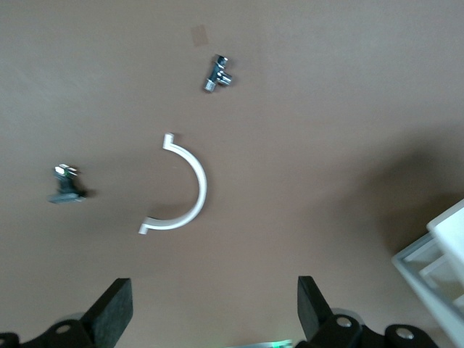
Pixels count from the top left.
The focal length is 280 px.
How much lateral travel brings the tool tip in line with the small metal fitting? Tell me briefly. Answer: 0.8 inches left to line up with the small metal fitting.
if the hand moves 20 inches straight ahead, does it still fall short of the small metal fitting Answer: no
